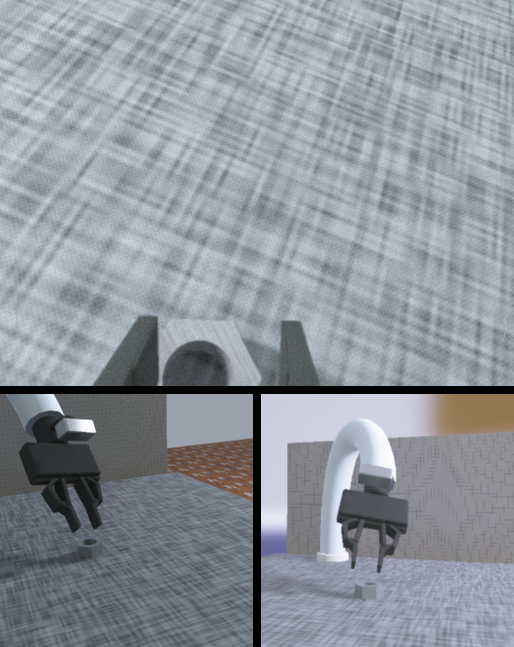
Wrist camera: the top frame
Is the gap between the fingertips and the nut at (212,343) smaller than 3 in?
Yep.
